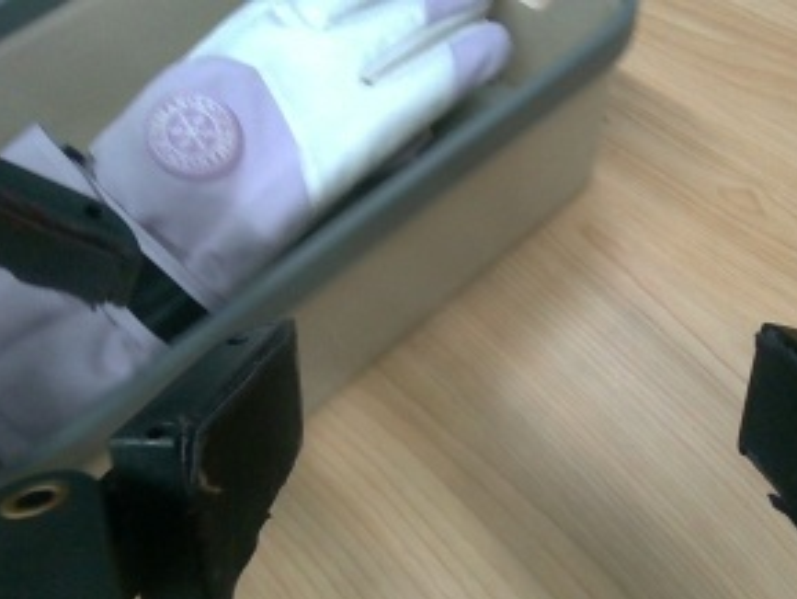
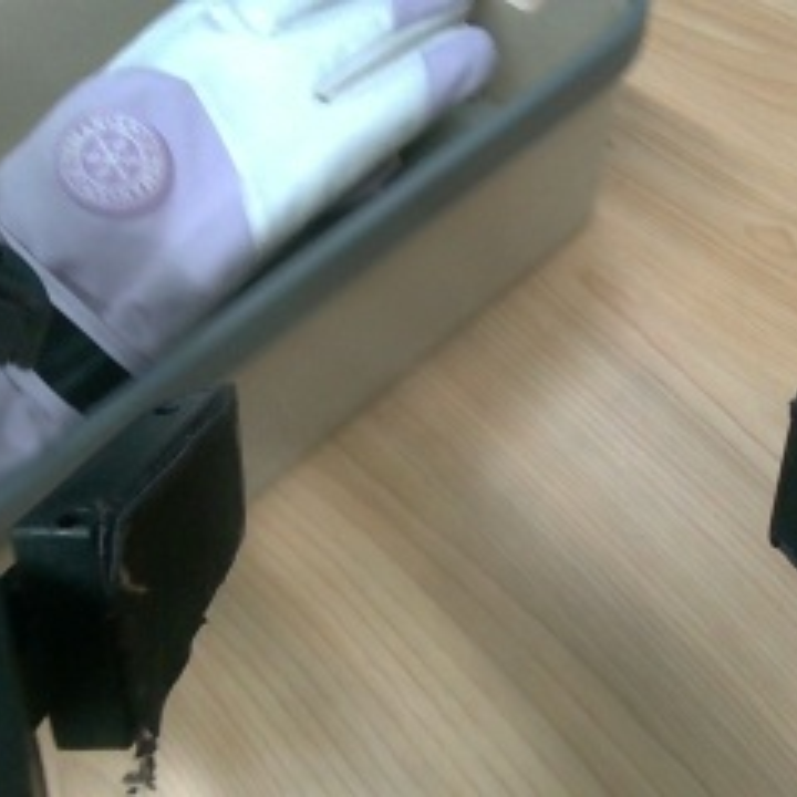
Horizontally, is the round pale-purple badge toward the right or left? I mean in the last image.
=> left
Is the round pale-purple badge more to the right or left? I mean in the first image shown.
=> left
